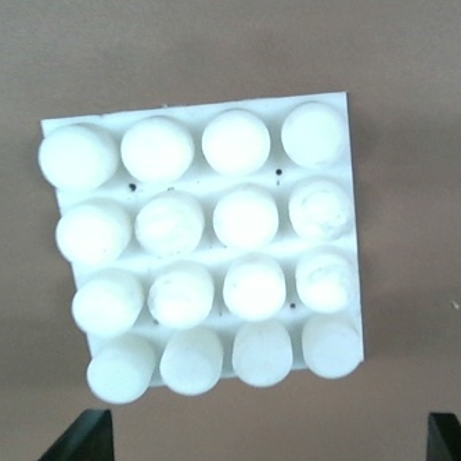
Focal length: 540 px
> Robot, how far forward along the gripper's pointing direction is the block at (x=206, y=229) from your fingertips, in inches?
About 3.2 inches along the axis.
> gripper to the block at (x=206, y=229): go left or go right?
I'm going with left.
